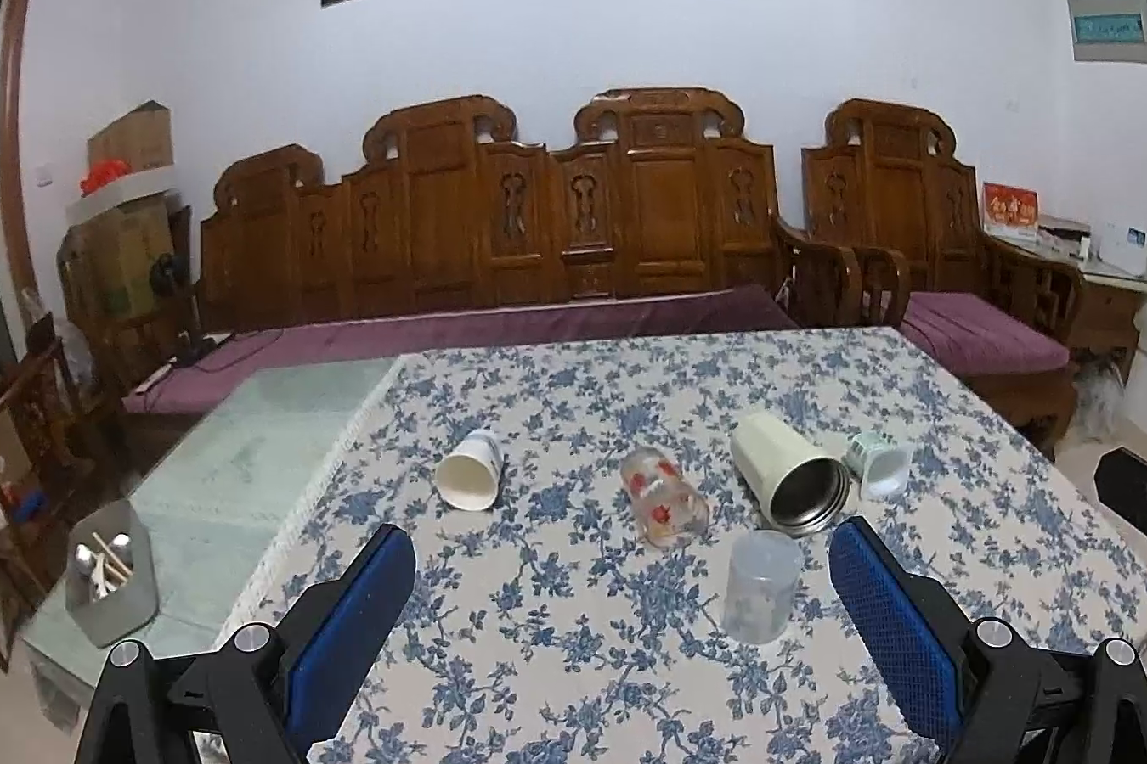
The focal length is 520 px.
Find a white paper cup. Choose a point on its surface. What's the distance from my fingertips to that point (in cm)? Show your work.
Where the fingertips would meet: pixel (623, 515), depth ≈ 13.1 cm
White paper cup: pixel (472, 474), depth ≈ 53.4 cm
Forward = object depth - fingertip depth = 53.4 - 13.1 = 40.3 cm
Right of the fingertips ≈ -16.1 cm
Down from the fingertips ≈ 6.6 cm
Distance = sqrt(forward^2 + right^2 + down^2) = sqrt(40.3^2 + (-16.1)^2 + 6.6^2) = 43.9 cm
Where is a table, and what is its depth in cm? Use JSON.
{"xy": [1050, 567], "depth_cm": 38.2}
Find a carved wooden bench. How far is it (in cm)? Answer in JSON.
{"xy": [625, 227], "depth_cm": 153.9}
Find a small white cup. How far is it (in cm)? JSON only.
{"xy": [880, 467], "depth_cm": 51.5}
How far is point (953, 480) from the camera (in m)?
0.533
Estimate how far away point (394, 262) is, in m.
1.545
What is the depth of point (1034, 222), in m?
1.468
